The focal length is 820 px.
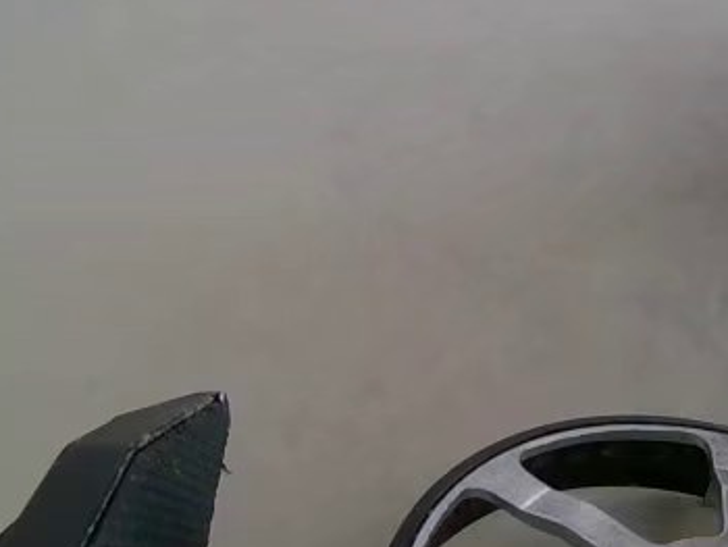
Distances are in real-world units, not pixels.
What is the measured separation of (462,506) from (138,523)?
45mm

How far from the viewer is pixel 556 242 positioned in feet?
0.566

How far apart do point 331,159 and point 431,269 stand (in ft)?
0.151

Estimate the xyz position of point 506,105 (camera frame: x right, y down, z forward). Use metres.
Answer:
(0.036, -0.042, 0.209)

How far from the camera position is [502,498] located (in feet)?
0.330

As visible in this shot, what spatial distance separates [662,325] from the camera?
0.499 ft

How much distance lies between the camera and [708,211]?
175 millimetres

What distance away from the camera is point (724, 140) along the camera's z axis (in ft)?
0.630

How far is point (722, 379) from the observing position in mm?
140

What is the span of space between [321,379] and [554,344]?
0.144 ft

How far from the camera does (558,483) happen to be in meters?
0.111

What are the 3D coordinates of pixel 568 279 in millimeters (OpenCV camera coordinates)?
(41, 1, 164)

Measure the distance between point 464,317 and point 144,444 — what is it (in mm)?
93

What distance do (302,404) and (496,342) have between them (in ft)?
0.125

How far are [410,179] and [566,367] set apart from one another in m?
0.065

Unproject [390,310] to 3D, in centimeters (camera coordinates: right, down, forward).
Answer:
(0.5, 0.8, 16.2)

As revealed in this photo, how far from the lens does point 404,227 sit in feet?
0.591

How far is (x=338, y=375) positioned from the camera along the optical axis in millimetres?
151
